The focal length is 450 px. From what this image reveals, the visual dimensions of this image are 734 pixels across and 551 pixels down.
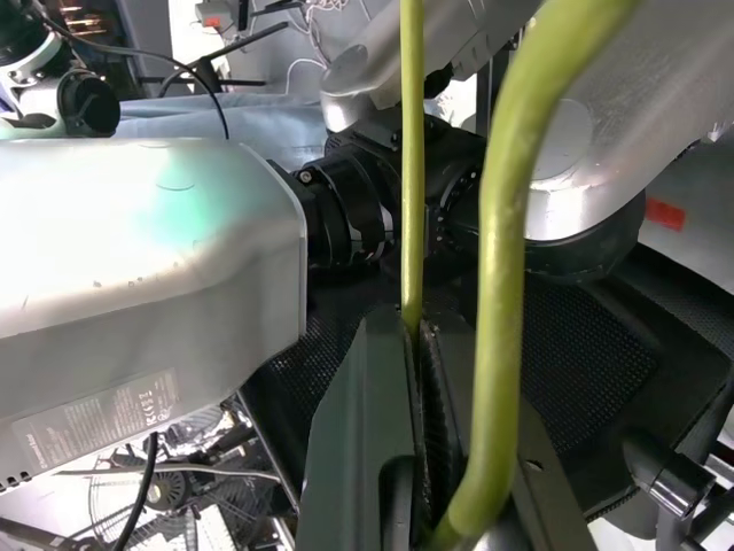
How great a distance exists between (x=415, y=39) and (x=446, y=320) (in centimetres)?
5.6

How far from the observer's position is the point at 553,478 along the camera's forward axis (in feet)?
0.199

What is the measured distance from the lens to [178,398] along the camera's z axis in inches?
8.27

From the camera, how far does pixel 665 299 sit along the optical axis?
426mm

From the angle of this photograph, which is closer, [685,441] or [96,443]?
[96,443]

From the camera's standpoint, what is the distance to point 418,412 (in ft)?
0.212

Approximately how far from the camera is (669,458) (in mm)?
348

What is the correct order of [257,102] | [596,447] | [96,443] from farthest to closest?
[257,102] → [596,447] → [96,443]

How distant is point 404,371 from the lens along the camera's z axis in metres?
0.071

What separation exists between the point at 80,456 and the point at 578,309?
1.337ft

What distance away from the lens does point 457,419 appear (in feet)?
0.213

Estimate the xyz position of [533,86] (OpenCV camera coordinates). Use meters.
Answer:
(0.018, -0.021, 0.048)

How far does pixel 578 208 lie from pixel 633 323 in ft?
0.756

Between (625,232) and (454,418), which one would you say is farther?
(625,232)

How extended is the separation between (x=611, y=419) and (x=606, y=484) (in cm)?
5.3

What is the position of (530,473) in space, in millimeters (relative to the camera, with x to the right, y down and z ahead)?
(22, 26, 61)

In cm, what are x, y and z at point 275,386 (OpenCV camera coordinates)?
(-6.1, 7.4, 31.0)

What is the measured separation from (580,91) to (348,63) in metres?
0.245

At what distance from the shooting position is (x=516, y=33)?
51.5cm

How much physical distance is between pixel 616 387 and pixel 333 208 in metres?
0.304

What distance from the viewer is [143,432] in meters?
0.213

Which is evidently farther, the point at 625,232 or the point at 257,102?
the point at 257,102

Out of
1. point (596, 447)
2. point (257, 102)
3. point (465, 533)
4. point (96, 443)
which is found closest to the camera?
point (465, 533)
